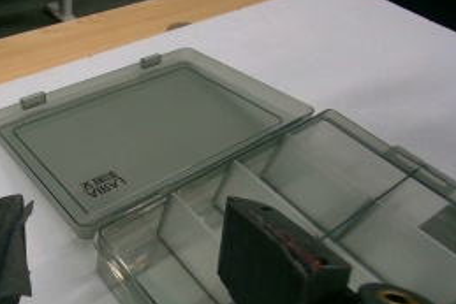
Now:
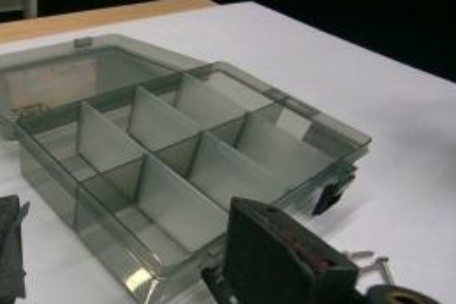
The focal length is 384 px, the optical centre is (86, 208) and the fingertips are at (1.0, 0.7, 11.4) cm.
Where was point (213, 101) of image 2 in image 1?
[323, 175]
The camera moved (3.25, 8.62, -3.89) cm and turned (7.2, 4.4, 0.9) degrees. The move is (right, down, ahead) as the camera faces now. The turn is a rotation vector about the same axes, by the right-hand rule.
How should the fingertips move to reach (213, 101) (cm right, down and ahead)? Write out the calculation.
Same point in image 1: (323, 175)
Lens distortion: small
Corrected for the turn = (323, 175) rotated by (-7.2, -4.4, -0.9) degrees = (283, 220)
Shift in y = 220 − 101 = 119 px
Pixels from centre = 220 − 208 = 12 px
Depth = (focal length × move down − pixels from centre × move ahead) ÷ shift = (384 × 8.62 − 12 × (-3.89)) ÷ 119 = (3310.08 − (-46.68)) ÷ 119 = 3356.76 ÷ 119 = 28.2 cm
Right of the camera = (x − centre x) × depth ÷ focal length = (213 − 86) × 28.2 ÷ 384 = 9.3 cm
Down from the camera = (y − centre y) × depth ÷ focal length = (101 − 208) × 28.2 ÷ 384 = -7.9 cm
Offset = (right, down, depth) − fingertips = (9.3, -7.9, 28.2) − (1.0, 0.7, 11.4) = (8.3, -8.6, 16.8) cm
If I closed now, would that point be between the fingertips? no
